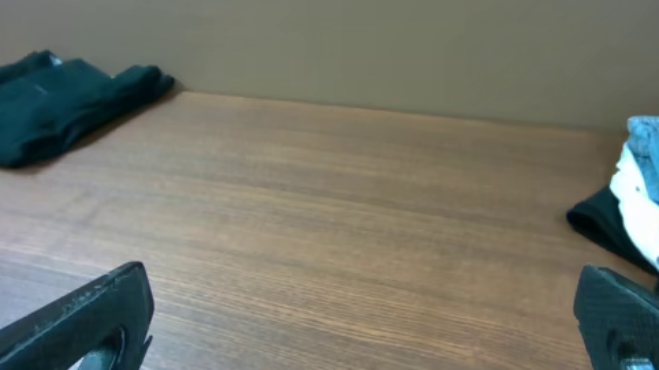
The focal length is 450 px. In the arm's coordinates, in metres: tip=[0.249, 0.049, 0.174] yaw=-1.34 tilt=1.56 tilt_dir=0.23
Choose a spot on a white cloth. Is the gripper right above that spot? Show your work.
White cloth: at (655, 234)
Spot straight below the gripper: below the picture
Error right in the picture: about 0.232 m
Error up in the picture: about 0.218 m
Picture right, in the arm's axes = (cos(yaw), sin(yaw)) = (cos(-1.34), sin(-1.34)) = (0.229, -0.973)
Picture up, in the arm's axes = (-sin(yaw), cos(yaw)) = (0.973, 0.229)
Move = error right * picture right + error up * picture up = 0.232 * (0.229, -0.973) + 0.218 * (0.973, 0.229) = (0.265, -0.176) m
New position = tip + move = (0.249, 0.049) + (0.265, -0.176) = (0.514, -0.127) m
Distance to move = sqrt(0.265^2 + (-0.176)^2) = 0.318 m
Lined up (within 0.02 m)? 0.318 >= 0.02, so no
